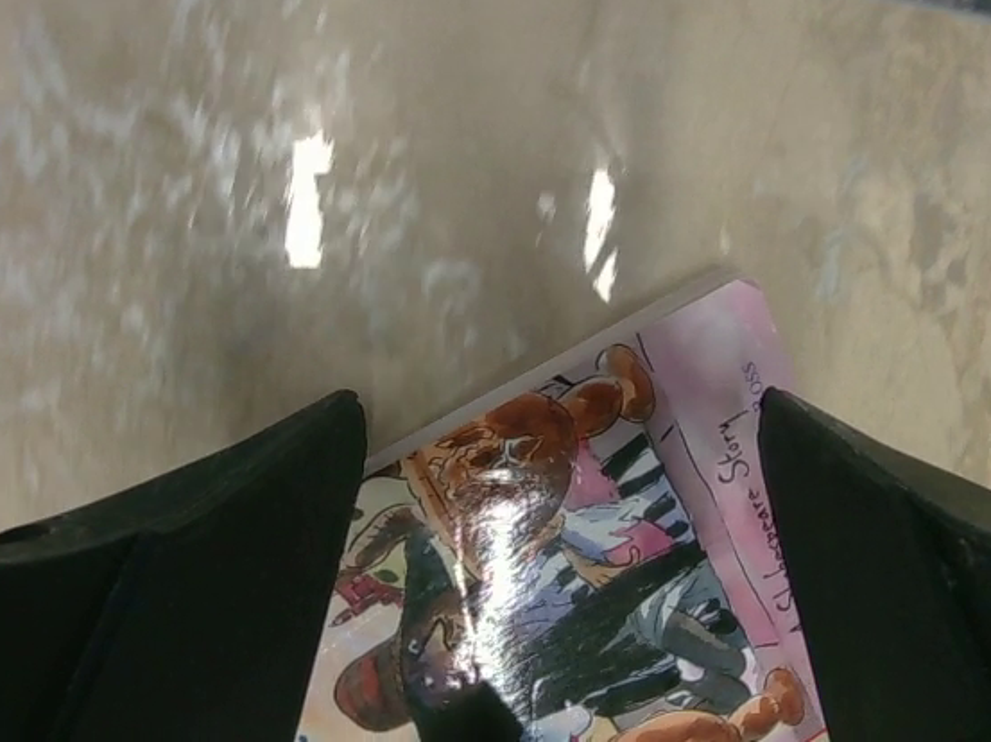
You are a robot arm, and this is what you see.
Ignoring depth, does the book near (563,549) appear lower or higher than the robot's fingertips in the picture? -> Lower
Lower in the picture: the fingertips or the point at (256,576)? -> The point at (256,576)
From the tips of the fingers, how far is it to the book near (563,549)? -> Roughly 3.5 cm
